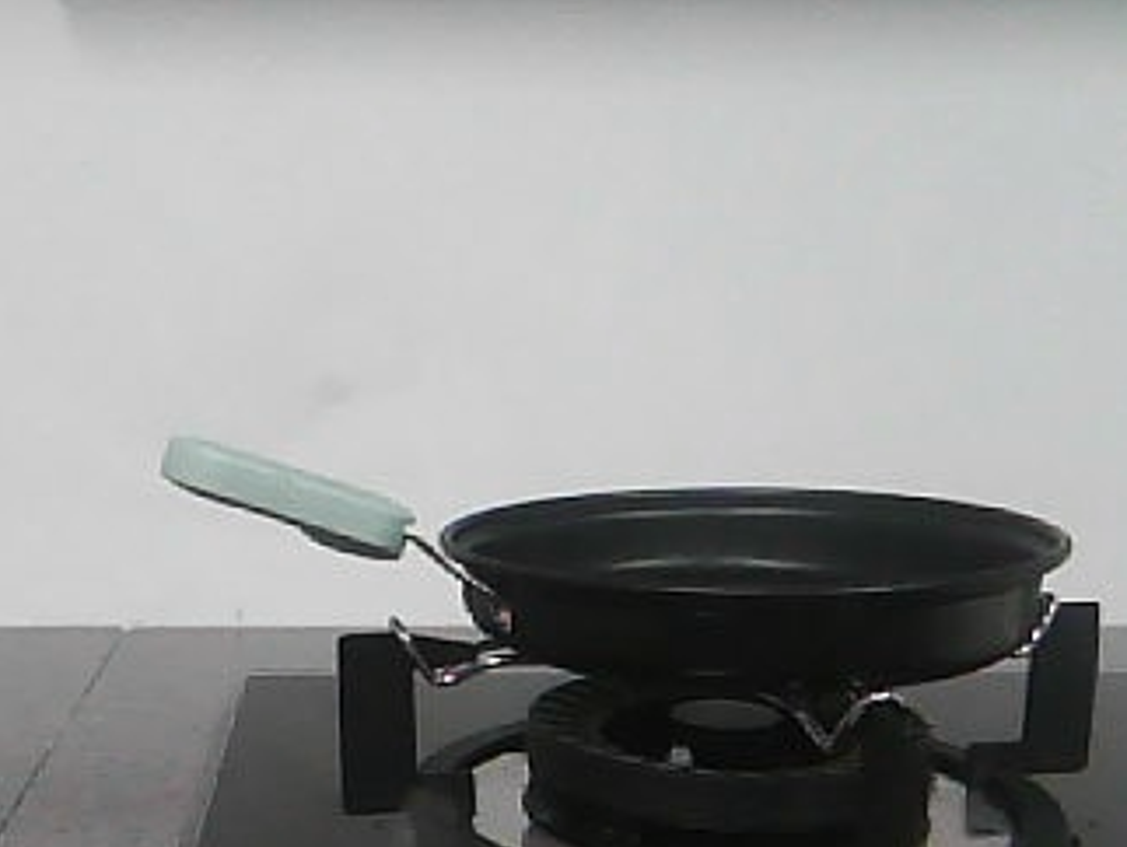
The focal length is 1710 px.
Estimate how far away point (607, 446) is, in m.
0.73
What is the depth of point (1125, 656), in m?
0.69
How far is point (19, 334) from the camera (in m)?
0.71
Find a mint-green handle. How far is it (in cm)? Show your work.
Position in the image: (337, 516)
Edge pixels: (162, 458), (405, 536)
Span in pixels = sqrt((405 - 162)^2 + (536 - 458)^2) = 255 px
Real span: about 6.0 cm
Distance from the camera = focal length * real span / span in pixels = 1710 * 6.0 / 255 = 40.2 cm
